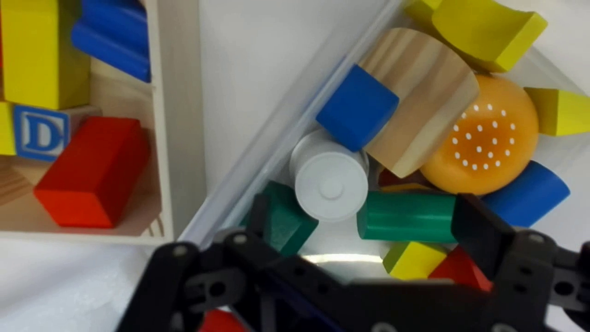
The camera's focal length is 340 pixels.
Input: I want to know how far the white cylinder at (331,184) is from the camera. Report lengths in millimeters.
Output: Roughly 176 mm from the viewpoint.
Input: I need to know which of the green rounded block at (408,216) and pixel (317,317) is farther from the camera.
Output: The green rounded block at (408,216) is further away.
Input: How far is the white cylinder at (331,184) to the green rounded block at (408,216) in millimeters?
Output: About 55 mm apart.
